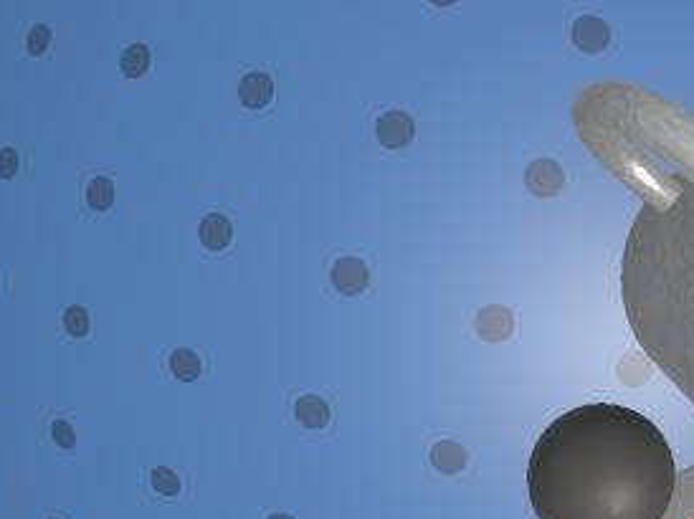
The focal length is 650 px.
Query: Give me the depth of the ball at <601, 477>. Answer in a sentence.
Result: I'd say 14.6 centimetres.
Query: Which is farther out, pixel <18, 49> or pixel <680, 479>? Answer in a sentence.
Result: That would be pixel <18, 49>.
Query: How far into the scene is pixel <183, 150>, counting from the camera? Tell me briefly.
Result: 20.3 centimetres, roughly.
Query: which is nearer, pixel <472, 282> or pixel <26, 279>
Answer in a sentence.
Result: It looks like pixel <472, 282> is nearer.
Query: I'd like the distance from the camera to pixel <257, 115>. Tell me briefly.
Result: Looks like 19.7 centimetres.
Query: What's the range from the camera to pixel <110, 112>? Tell me briefly.
Result: 20.8 centimetres or so.
Query: Distance from the ball at <601, 477> to pixel <26, 279>? Tell me briefly.
Result: Looks like 20.4 centimetres.
